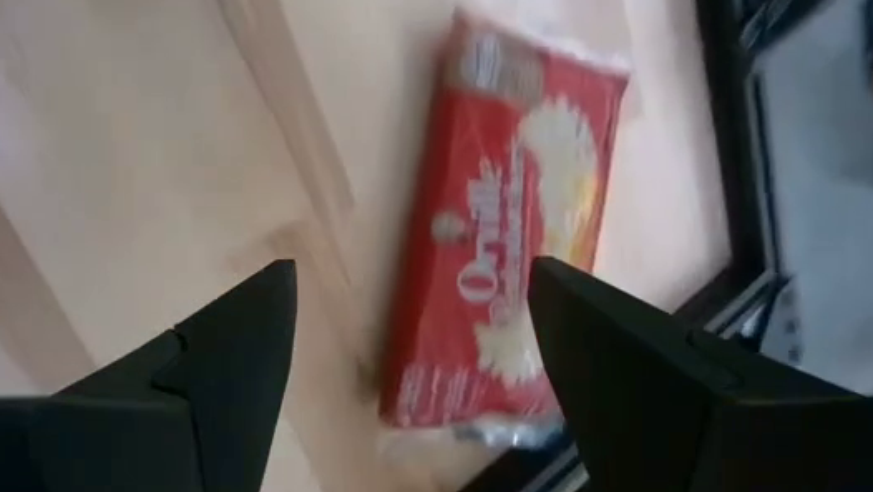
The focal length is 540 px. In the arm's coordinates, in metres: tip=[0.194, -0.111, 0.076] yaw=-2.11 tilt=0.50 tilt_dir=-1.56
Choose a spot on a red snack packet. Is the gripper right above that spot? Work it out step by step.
Red snack packet: pixel (518, 235)
Going straight down, the gripper lands at: (292, 219)
Gap right in the image ~ 0.092 m
Gap up in the image ~ -0.010 m
Image right, in the arm's axes = (cos(yaw), sin(yaw)) = (cos(-2.11), sin(-2.11)) = (-0.513, -0.858)
Image up, in the arm's axes = (-sin(yaw), cos(yaw)) = (0.858, -0.513)
Move = gap right * image right + gap up * image up = 0.092 * (-0.513, -0.858) + (-0.010) * (0.858, -0.513) = (-0.056, -0.074) m
Goal = tip + move = (0.194, -0.111) + (-0.056, -0.074) = (0.138, -0.185) m
Length of the move = sqrt((-0.056)**2 + (-0.074)**2) = 0.093 m
Lined up (within 0.02 m)? 0.093 >= 0.02, so no
